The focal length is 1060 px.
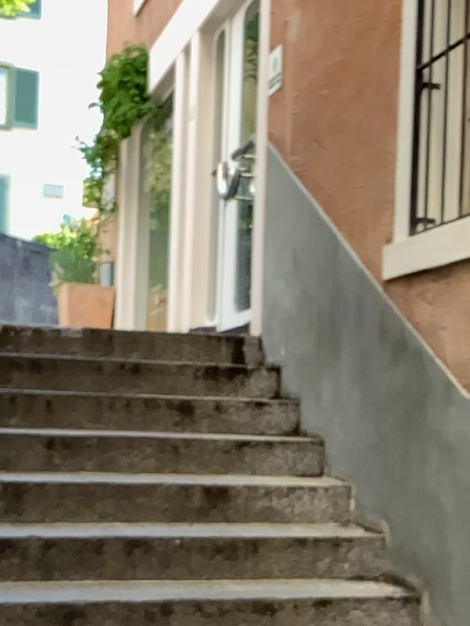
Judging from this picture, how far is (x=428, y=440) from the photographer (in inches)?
140

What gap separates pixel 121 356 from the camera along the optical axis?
4.98 metres

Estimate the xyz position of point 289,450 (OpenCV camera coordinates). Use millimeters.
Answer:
(233, 586, 4499)

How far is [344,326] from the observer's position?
14.2 feet

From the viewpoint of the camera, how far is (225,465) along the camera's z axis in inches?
170

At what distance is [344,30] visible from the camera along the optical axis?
15.1ft

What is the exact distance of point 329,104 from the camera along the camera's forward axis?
4717mm

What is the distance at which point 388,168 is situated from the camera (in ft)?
13.2

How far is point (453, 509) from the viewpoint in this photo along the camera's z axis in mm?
3390

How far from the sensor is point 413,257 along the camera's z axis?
3726 mm

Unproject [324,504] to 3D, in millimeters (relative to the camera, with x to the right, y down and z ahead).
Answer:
(350, 752, 4122)

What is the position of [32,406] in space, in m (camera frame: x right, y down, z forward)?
(-0.86, 0.40, 4.52)
